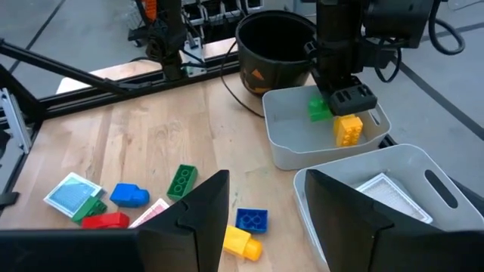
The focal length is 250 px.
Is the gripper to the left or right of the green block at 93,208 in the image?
Right
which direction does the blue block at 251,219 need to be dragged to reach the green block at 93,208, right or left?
Left
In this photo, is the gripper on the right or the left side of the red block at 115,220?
Right
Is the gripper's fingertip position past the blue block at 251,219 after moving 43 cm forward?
Yes
